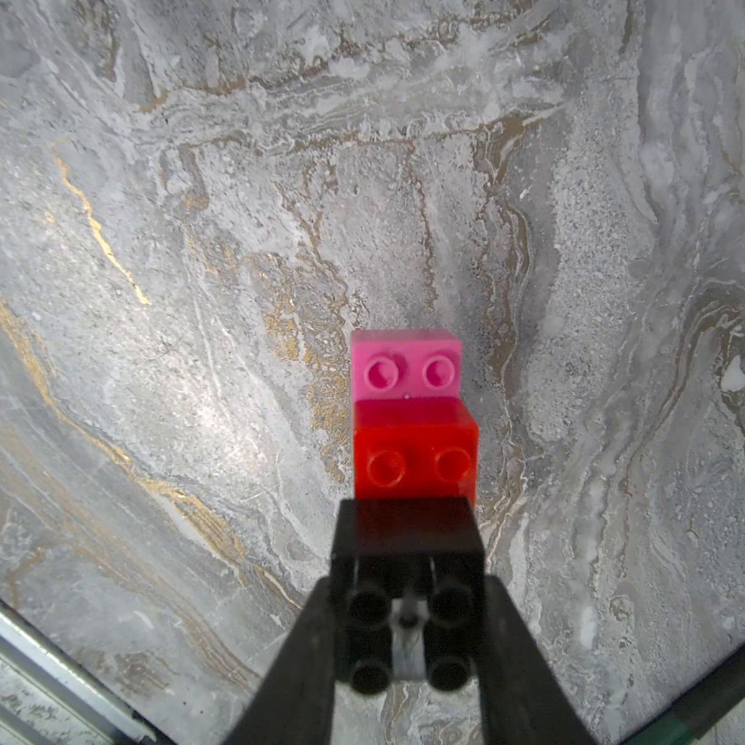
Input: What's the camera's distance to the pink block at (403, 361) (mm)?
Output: 109 millimetres
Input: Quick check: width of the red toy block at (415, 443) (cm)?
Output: 3.0 centimetres
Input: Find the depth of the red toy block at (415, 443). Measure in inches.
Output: 3.9 inches
